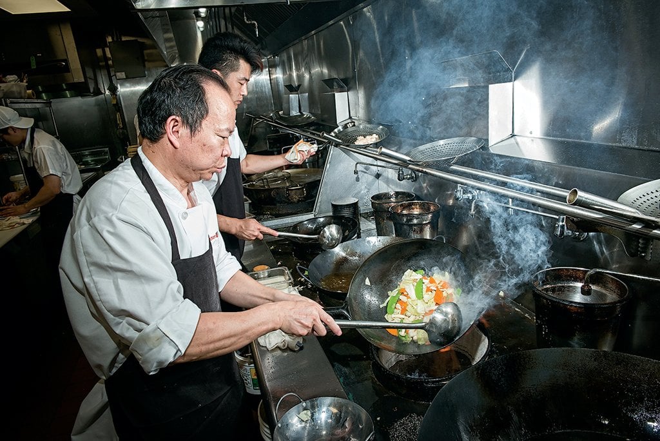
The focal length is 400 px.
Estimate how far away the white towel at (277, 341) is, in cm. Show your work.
Endpoints: (257, 340), (303, 341)
True size ≈ 24.1 cm
Size in the image = √((303 − 257)² + (341 − 340)²) = 46 px
Distance = focal length × true size ÷ size in the image = 400 × 24.1 ÷ 46 = 209.6 cm
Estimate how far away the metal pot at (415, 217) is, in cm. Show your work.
Endpoints: (390, 216), (440, 216)
True size ≈ 32.8 cm
Size in the image = 440 − 390 = 50 px
Distance = focal length × true size ÷ size in the image = 400 × 32.8 ÷ 50 = 262.4 cm
